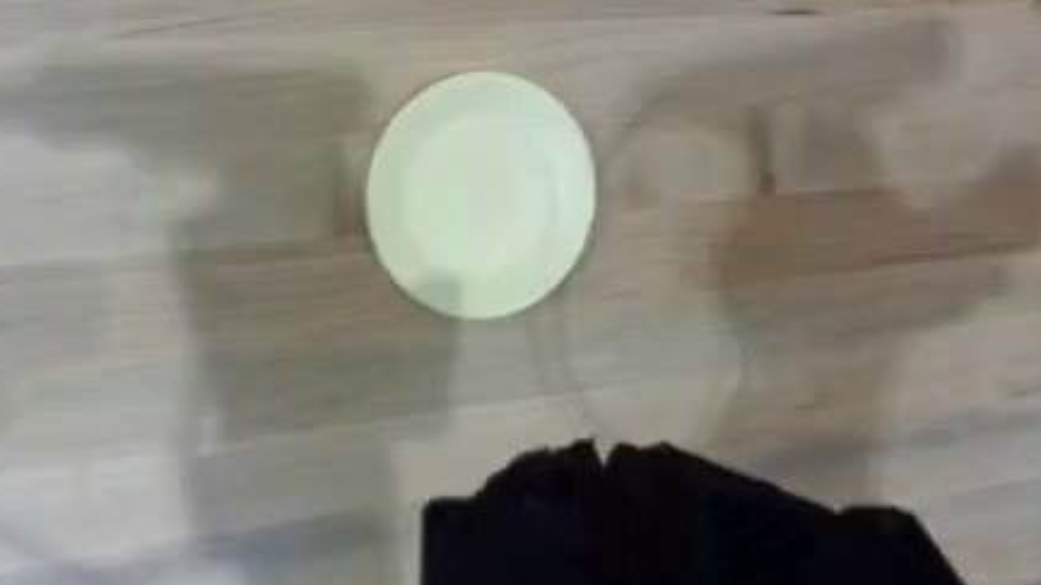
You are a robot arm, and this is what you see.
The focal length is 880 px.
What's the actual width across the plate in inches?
approximately 4.6 in
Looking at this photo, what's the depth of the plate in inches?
approximately 16.6 in
